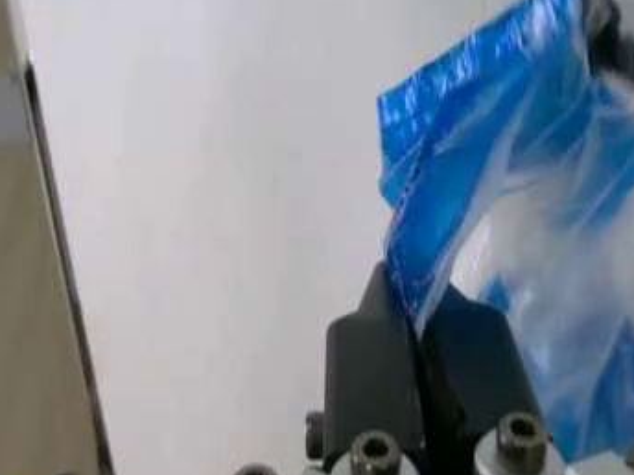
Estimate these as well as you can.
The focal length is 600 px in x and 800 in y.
Is pixel (63, 304) less than 100 centimeters out from the lens? Answer yes or no.
No.
How far does pixel (19, 179) lie from the point of view of this shot? Roughly is fine. Use a full sentence.
The estimated depth of pixel (19, 179) from the camera is 222 centimeters.
please estimate depth for pixel (11, 358)
Roughly is fine. Use a full sentence.
Seen from the camera, pixel (11, 358) lies at a depth of 208 centimeters.
Of pixel (439, 335) and pixel (140, 295), is the latter farther from the camera? Answer yes or no.
Yes.
How far into the scene is pixel (159, 124), counting from the camera? Roughly is fine. Use a full sentence.
The distance from the camera to pixel (159, 124) is 69 centimeters.
What distance is there between pixel (293, 124) and pixel (159, 124)? Roughly is fine. Use a full sentence.
Pixel (159, 124) lies at a distance from pixel (293, 124) of about 23 centimeters.
